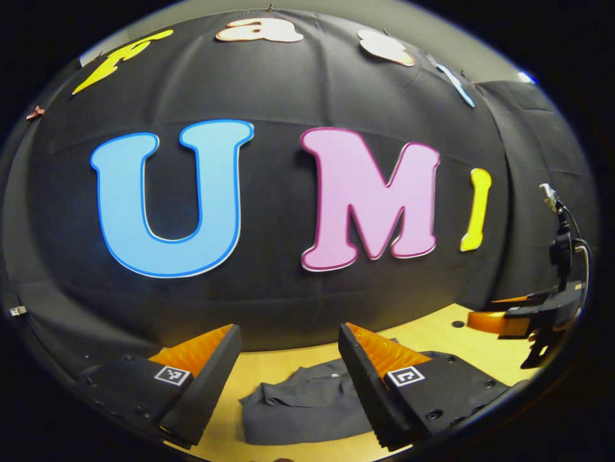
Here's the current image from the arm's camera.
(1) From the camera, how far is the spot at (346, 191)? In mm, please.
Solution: About 370 mm
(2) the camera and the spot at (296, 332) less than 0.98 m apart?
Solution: Yep
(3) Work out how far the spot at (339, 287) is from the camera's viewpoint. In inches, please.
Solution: About 16.9 in
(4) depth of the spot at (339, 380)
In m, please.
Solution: About 0.359 m
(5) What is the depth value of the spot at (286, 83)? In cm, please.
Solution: About 30.8 cm
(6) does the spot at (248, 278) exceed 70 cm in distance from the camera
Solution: Nope
